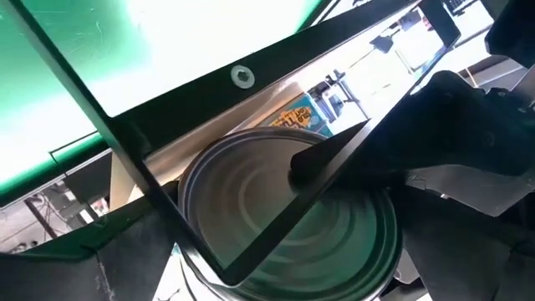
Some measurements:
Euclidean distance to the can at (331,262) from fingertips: 3.0 cm
